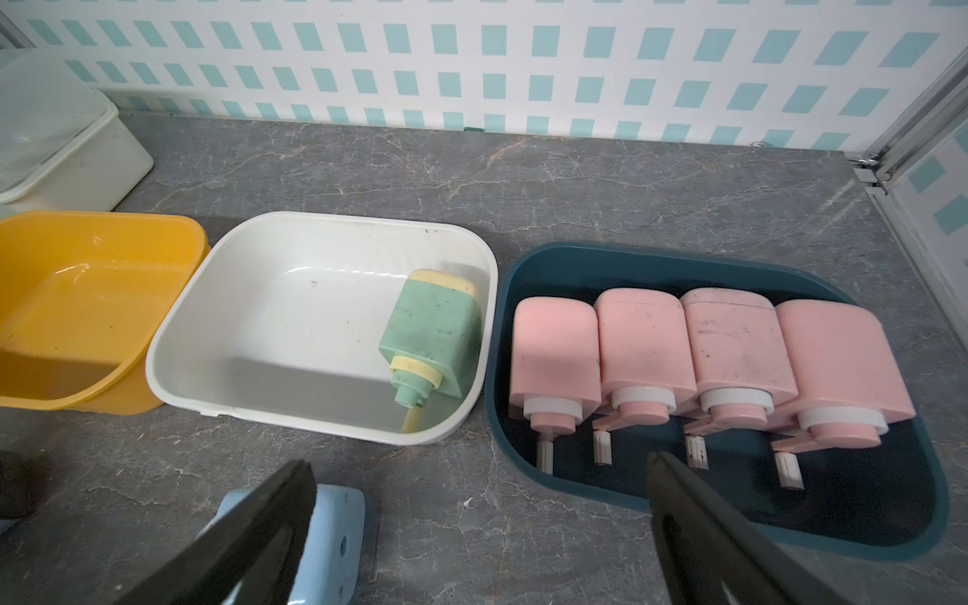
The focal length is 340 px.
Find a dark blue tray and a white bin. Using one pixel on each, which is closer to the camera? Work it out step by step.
Dark blue tray: pixel (628, 251), depth ≈ 26.3 cm
White bin: pixel (335, 221), depth ≈ 30.2 cm
Compare the depths: 26.3 < 30.2
Closer to the camera: dark blue tray
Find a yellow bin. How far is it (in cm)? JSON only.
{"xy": [105, 221], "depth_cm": 33.3}
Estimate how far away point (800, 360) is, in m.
0.198
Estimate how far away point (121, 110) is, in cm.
57.8
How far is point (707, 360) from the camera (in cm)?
20.1
